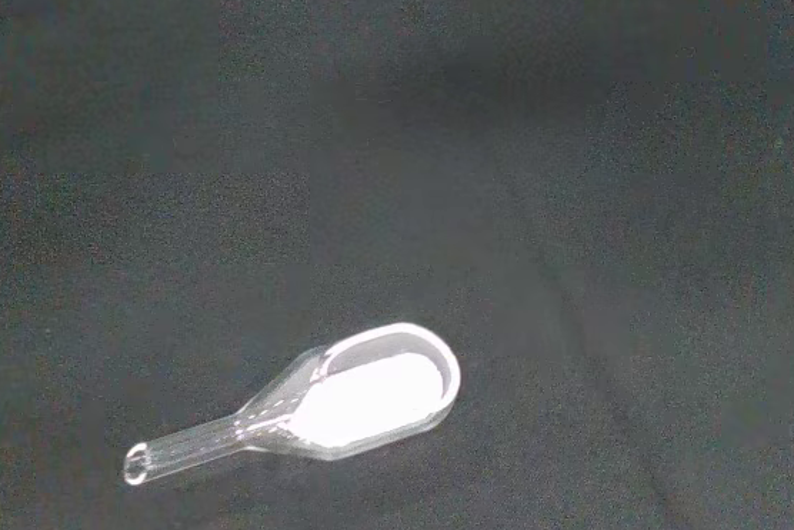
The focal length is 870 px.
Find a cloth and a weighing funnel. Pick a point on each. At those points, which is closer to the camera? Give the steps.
Cloth: pixel (586, 113), depth ≈ 37.7 cm
Weighing funnel: pixel (330, 407), depth ≈ 28.4 cm
Compare the depths: 28.4 < 37.7
Closer: weighing funnel
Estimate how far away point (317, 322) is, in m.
0.31
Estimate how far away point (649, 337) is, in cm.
31.3
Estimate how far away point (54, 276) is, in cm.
32.0
